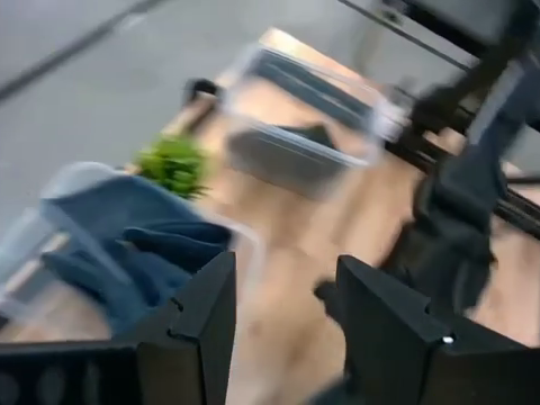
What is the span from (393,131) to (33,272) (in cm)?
71.9

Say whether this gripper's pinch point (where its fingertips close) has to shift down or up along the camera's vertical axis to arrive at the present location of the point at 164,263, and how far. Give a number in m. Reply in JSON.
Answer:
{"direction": "down", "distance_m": 0.044}

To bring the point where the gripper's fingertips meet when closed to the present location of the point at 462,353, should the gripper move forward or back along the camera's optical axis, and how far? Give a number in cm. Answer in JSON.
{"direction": "back", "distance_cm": 5.6}

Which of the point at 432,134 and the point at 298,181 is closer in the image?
the point at 298,181

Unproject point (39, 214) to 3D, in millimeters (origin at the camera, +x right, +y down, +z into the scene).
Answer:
(-252, 13, 389)

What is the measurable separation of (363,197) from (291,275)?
227mm

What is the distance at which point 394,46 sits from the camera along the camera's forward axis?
250.8 cm

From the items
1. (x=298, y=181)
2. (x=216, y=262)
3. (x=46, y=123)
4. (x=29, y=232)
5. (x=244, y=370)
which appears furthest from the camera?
(x=46, y=123)

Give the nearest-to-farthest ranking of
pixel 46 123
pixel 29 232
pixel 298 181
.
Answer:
pixel 29 232, pixel 298 181, pixel 46 123

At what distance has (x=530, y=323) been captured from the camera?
0.655m

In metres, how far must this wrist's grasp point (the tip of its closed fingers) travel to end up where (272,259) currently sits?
0.490

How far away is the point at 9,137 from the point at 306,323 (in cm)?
153.6

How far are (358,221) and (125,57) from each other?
66.06 inches

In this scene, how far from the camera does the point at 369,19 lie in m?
2.651

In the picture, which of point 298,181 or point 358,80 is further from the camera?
point 358,80

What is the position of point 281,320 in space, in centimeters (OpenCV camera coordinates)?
(1.7, 17.7, 54.6)

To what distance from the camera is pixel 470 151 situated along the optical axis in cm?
38.5

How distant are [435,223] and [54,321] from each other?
1.571ft

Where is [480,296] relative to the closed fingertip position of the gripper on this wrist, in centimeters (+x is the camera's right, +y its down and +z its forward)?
(17.5, 6.1, 20.7)

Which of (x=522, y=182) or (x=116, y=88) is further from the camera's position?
(x=116, y=88)

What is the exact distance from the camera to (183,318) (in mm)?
65

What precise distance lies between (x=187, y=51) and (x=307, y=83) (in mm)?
1425

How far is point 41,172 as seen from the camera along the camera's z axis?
1.428 metres

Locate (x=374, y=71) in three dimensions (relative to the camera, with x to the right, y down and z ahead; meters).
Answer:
(0.652, -0.823, 2.310)

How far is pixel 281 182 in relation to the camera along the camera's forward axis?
661mm

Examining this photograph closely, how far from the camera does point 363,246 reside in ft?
2.133

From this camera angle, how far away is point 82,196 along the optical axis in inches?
15.70
